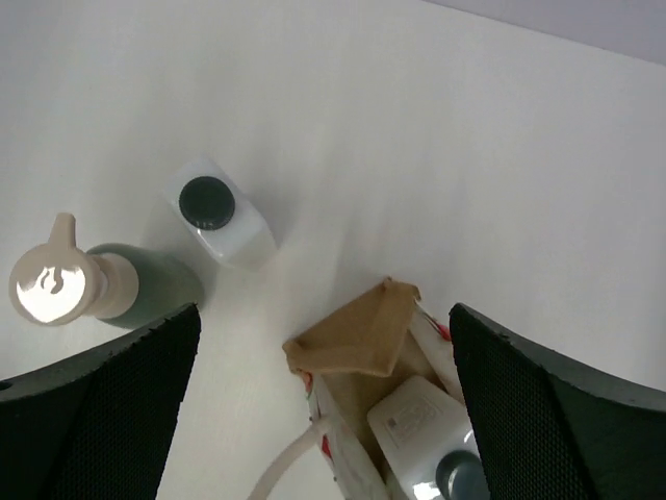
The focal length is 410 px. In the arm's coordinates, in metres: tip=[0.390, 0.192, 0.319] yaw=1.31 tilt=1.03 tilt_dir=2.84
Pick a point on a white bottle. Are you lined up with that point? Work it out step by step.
White bottle: at (206, 200)
Spot straight below the gripper: (307, 316)
Gap right in the picture ≈ -0.072 m
Gap up in the picture ≈ 0.074 m
Picture right, in the arm's axes = (cos(yaw), sin(yaw)) = (cos(1.31), sin(1.31)) = (0.258, 0.966)
Picture up, in the arm's axes = (-sin(yaw), cos(yaw)) = (-0.966, 0.258)
Move = gap right × picture right + gap up × picture up = -0.072 × (0.258, 0.966) + 0.074 × (-0.966, 0.258) = (-0.090, -0.050) m
Goal = tip + move = (0.390, 0.192) + (-0.090, -0.050) = (0.300, 0.142) m
Length of the move = √((-0.090)² + (-0.050)²) = 0.103 m
Lined up (within 0.02 m)? 0.103 ≥ 0.02, so no
